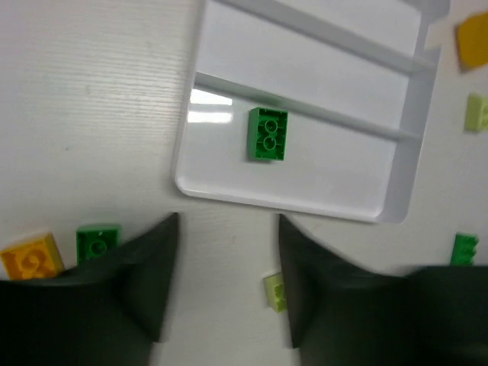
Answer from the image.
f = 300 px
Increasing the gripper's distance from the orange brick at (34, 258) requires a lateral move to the right.
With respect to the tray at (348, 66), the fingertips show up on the left side of the frame.
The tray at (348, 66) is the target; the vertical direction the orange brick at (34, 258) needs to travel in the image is up.
